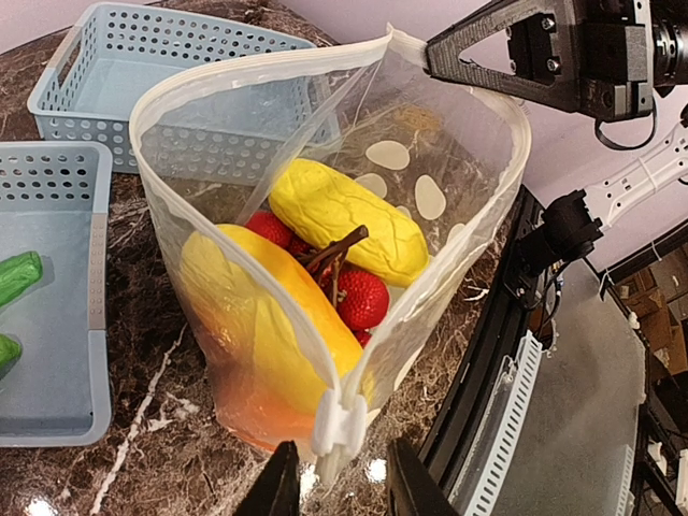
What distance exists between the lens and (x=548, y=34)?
0.130m

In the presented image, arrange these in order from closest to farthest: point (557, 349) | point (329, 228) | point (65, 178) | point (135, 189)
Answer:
point (329, 228) → point (65, 178) → point (135, 189) → point (557, 349)

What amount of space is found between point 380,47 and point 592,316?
679 mm

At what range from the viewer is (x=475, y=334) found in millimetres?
423

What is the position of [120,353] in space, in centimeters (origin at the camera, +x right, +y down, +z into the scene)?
(-16.7, 7.2, 24.9)

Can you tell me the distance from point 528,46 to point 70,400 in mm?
370

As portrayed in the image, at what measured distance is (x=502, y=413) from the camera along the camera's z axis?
384mm

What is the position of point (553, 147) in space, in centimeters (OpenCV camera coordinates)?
(42.3, -21.7, 60.6)

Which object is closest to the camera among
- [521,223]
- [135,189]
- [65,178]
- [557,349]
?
[65,178]

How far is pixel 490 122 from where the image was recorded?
0.174 m

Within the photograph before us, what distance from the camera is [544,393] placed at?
1.417 ft

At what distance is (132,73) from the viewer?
0.374 m

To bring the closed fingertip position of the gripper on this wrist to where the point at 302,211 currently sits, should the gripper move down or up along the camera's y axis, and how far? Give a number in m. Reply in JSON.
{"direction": "up", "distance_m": 0.083}

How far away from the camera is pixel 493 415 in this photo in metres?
0.376

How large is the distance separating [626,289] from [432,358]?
9.668 ft

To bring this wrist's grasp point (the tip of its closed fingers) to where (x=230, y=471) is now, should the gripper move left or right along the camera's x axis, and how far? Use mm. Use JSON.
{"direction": "left", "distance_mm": 82}

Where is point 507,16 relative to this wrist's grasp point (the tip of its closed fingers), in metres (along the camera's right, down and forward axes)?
(0.076, -0.164, 0.037)

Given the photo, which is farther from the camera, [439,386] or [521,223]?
[521,223]

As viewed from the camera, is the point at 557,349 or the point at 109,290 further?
the point at 557,349

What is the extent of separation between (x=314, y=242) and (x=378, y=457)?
210 millimetres

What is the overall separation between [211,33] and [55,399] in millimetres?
424

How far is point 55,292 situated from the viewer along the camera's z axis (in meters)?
0.239

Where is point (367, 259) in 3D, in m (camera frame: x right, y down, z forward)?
(0.020, 0.000, 0.226)

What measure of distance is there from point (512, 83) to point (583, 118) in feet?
1.872

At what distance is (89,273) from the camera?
19.0 cm

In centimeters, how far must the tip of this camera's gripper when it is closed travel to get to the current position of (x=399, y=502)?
2.4
